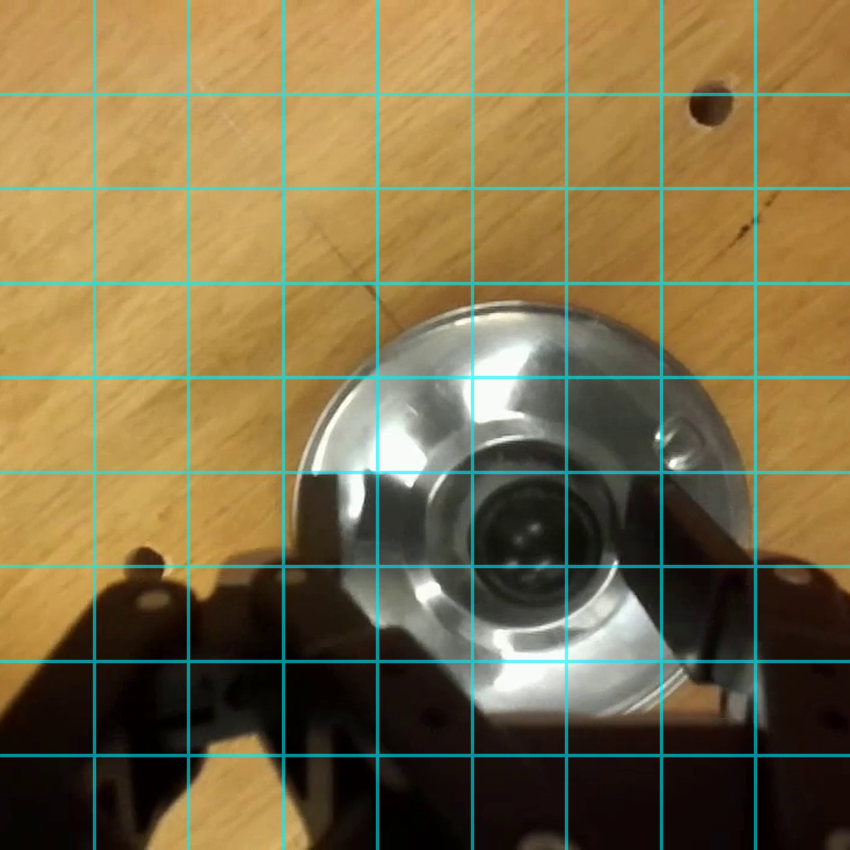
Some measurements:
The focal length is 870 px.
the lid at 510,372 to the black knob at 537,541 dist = 0.03 m.
